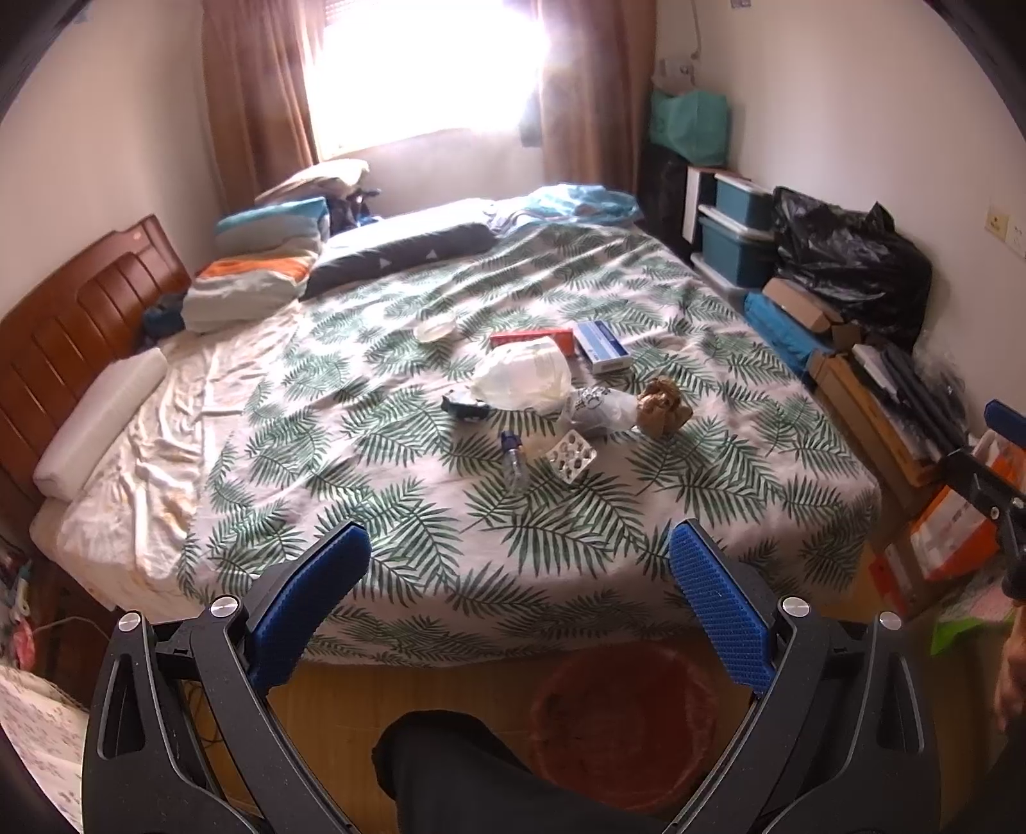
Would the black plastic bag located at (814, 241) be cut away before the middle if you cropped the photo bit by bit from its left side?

no

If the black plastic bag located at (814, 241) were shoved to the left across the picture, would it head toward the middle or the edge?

the middle

